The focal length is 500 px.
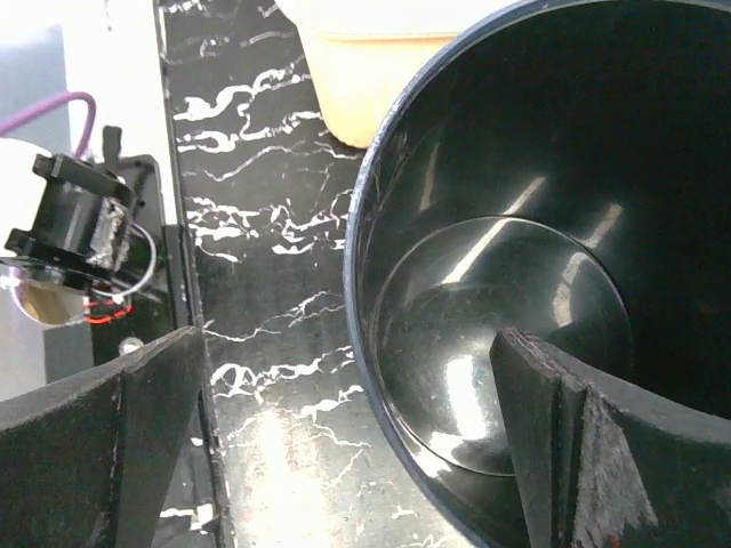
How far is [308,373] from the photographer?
0.408m

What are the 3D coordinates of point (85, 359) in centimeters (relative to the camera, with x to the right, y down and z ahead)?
(-23.4, 7.1, 41.5)

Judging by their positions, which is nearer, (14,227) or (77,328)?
(14,227)

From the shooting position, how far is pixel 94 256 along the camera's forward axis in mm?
313

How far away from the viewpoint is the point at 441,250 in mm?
428

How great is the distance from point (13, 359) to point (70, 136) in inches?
8.16

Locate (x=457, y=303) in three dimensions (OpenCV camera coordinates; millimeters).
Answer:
(78, 25, 417)

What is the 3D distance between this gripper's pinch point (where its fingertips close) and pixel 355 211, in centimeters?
3.9

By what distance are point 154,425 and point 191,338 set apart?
2.8 cm

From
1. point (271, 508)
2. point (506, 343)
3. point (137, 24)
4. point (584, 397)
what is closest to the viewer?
point (584, 397)

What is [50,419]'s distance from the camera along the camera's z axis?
0.077m

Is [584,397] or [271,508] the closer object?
[584,397]

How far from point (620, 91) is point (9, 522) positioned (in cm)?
27.9

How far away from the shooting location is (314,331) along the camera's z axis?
0.416 metres

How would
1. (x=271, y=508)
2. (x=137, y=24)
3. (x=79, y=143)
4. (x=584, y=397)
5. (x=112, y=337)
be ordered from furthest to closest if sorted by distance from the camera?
(x=137, y=24), (x=79, y=143), (x=112, y=337), (x=271, y=508), (x=584, y=397)

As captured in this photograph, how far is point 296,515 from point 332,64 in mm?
332

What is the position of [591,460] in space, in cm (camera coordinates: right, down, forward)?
(4.0, 3.3, 8.6)

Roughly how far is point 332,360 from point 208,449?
122 mm

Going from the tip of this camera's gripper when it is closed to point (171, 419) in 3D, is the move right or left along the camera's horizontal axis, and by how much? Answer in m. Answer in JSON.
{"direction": "left", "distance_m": 0.043}

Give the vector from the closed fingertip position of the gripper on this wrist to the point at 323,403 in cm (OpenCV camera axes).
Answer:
(-2.9, 8.7, 25.3)

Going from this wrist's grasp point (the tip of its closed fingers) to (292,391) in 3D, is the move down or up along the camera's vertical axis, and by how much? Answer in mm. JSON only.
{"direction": "down", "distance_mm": 77}

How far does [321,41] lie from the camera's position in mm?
303

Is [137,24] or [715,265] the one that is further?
[137,24]

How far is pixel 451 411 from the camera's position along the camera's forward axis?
1.291 feet

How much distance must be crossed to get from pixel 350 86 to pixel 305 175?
0.117 metres

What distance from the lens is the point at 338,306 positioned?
421mm

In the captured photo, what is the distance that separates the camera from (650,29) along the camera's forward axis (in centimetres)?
20.1
